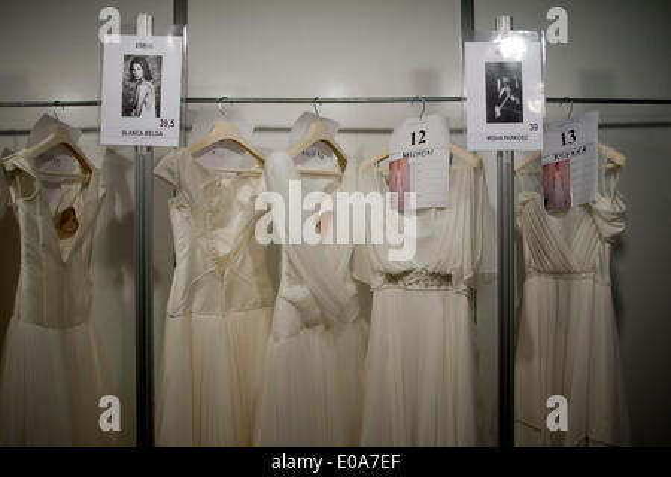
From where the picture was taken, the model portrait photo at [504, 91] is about 1.9 metres away.
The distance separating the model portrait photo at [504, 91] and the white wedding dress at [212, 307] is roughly 1.1 metres.
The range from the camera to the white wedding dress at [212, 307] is 2.2 metres.
